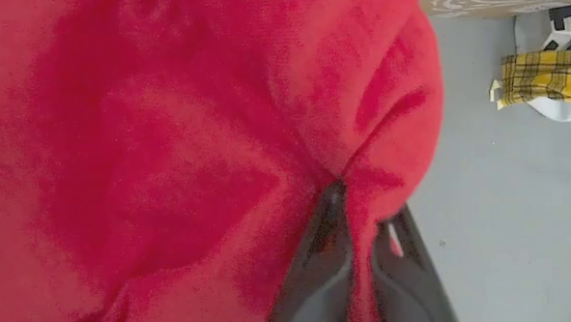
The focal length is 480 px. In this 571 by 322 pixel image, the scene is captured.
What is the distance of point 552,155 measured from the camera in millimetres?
1163

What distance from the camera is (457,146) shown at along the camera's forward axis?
91.1cm

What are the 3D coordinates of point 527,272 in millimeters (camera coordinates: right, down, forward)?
(572, 268, 1080)

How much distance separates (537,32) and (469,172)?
1.207ft

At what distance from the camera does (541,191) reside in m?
1.123

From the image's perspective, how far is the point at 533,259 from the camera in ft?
3.623

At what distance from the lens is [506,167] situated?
1.025m

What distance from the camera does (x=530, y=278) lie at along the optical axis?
3.582ft

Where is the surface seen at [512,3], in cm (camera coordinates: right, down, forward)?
(39.9, -27.9, 77.9)

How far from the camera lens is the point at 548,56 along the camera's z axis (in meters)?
0.942

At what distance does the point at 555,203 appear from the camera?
116.9 cm

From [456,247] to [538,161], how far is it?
15.65 inches

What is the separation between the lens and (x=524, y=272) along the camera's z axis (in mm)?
1074

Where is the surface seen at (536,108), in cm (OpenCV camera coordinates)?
(61.0, -12.6, 108.3)
